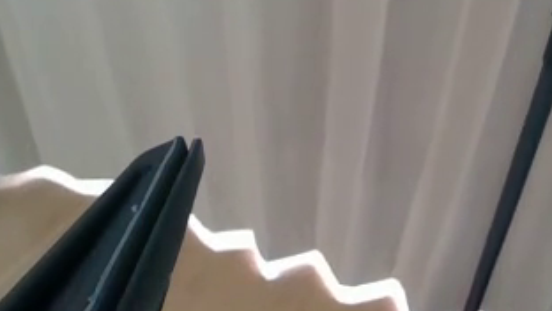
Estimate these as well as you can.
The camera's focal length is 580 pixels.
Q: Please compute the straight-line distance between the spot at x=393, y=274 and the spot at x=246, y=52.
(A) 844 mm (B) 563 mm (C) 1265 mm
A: B
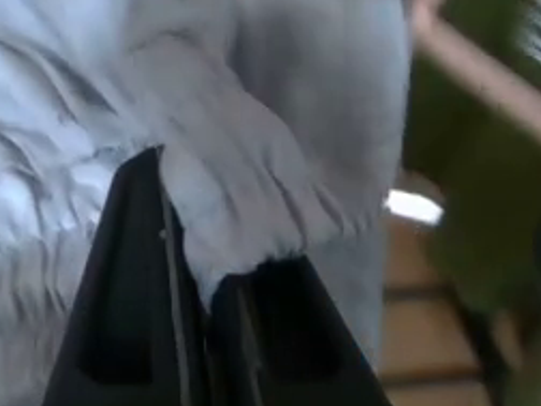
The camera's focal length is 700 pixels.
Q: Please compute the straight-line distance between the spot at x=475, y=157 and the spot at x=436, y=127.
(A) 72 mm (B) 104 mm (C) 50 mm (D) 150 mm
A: A
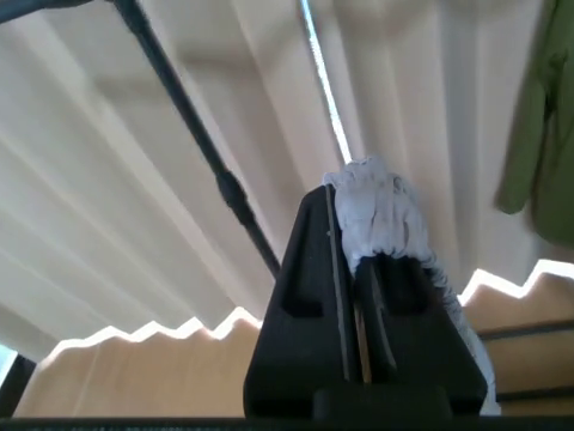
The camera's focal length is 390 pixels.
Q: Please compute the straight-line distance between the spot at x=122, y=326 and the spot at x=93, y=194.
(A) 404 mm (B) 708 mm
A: B
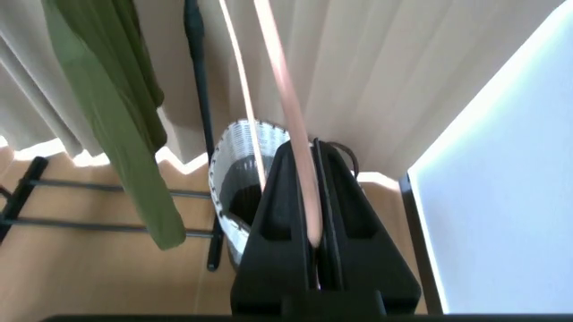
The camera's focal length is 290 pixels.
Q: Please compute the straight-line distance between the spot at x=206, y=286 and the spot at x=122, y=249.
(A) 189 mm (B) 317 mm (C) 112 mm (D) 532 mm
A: B
